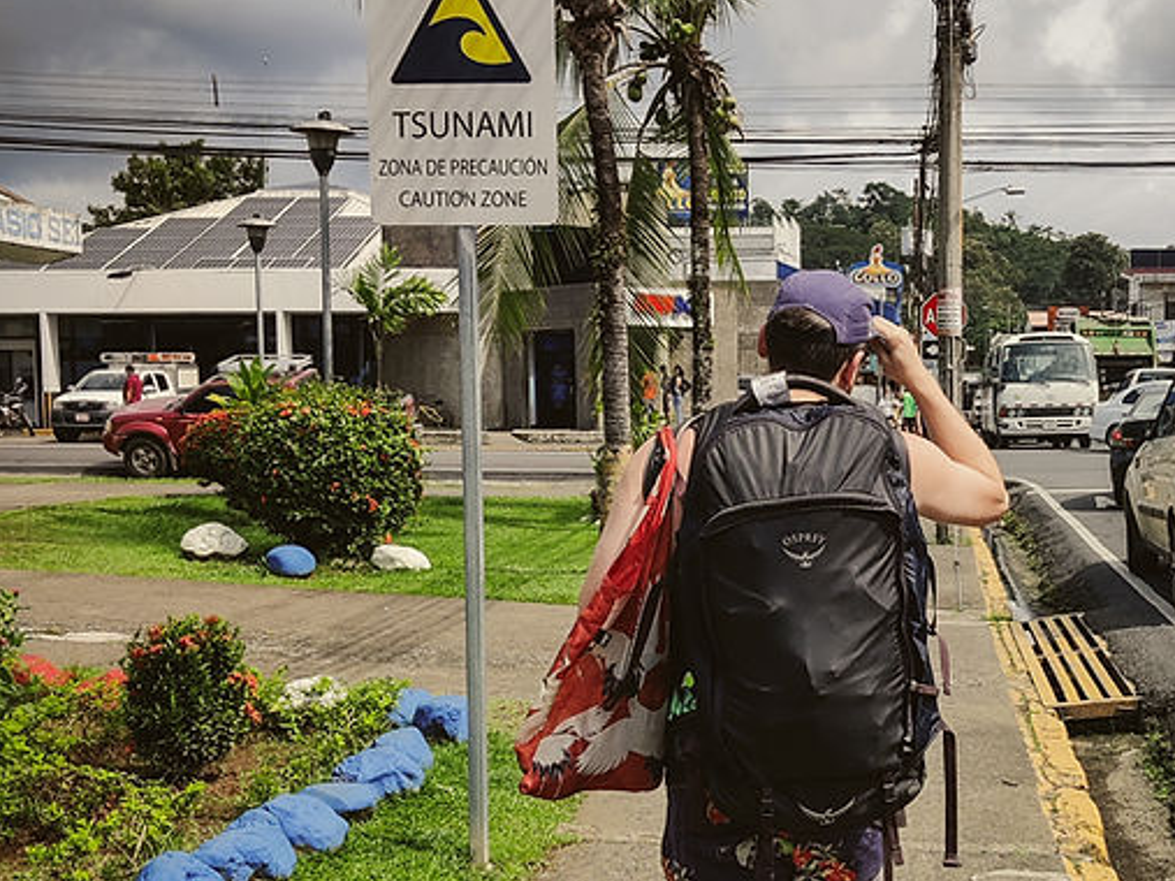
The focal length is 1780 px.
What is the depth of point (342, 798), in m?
5.961
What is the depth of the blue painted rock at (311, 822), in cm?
561.7
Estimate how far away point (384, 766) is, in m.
6.410
